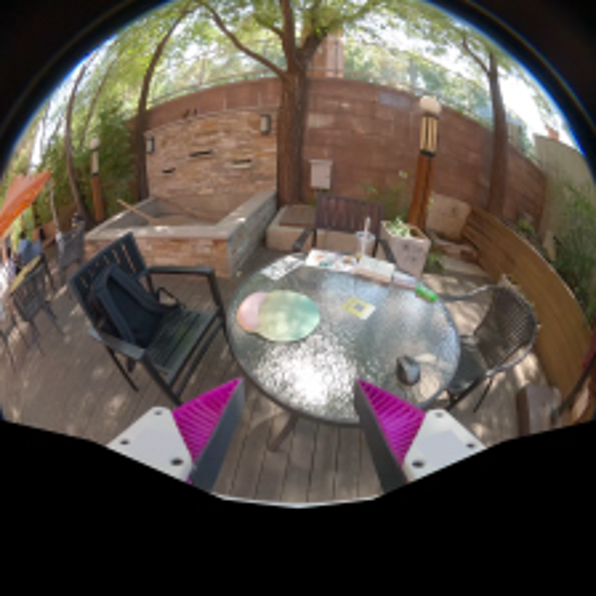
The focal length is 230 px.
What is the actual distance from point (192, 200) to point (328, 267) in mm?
3621

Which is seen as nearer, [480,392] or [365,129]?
[480,392]

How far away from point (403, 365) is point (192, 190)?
412.3 centimetres

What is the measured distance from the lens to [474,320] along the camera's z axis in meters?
1.81

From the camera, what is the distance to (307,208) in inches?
125.79

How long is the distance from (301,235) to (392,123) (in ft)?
9.64

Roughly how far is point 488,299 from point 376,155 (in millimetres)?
2638

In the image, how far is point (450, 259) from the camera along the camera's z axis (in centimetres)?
285.0

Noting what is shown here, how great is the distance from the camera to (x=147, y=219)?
3.15 metres

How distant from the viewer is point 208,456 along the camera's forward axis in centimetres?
7.8

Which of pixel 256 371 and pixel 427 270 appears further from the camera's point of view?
pixel 427 270

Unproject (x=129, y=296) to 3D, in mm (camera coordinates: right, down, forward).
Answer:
(-824, -3, 911)

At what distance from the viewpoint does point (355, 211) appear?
152.9cm

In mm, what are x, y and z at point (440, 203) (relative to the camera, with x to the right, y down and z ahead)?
(2295, -1514, 3022)

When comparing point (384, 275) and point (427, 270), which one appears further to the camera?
point (427, 270)

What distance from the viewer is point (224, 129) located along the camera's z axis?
9.049 ft

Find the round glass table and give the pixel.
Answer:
[347, 373]

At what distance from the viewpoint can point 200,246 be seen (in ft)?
6.59
